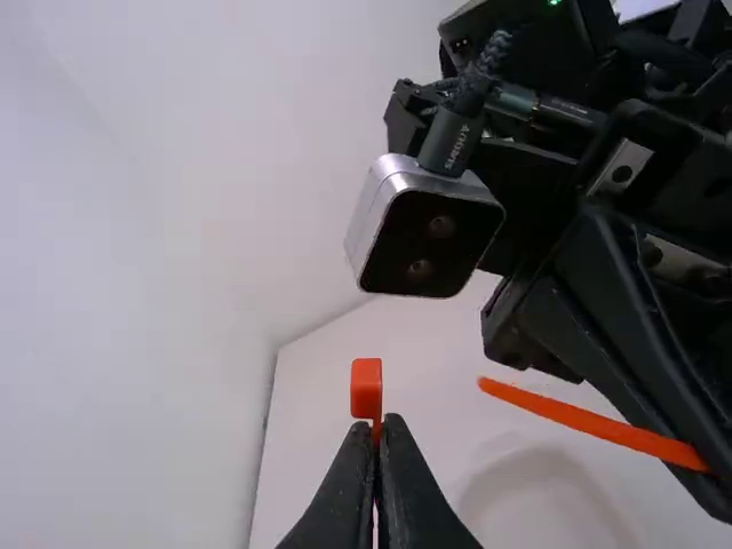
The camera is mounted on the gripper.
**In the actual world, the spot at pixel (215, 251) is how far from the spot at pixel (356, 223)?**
823 mm.

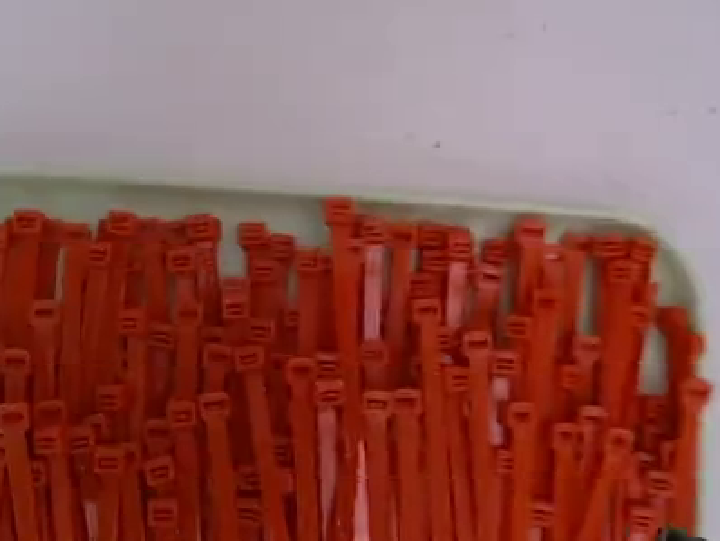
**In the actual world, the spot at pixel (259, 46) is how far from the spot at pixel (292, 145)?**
38 mm.

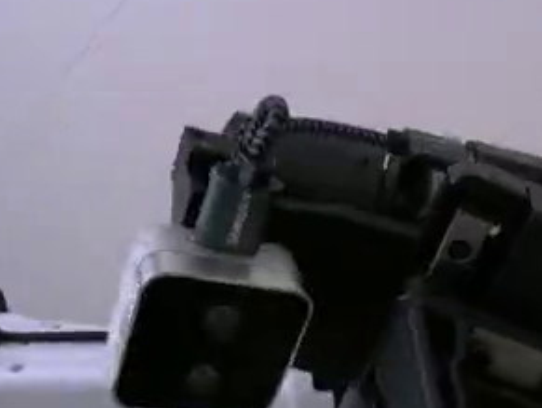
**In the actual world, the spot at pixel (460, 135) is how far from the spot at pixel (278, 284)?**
708 mm.

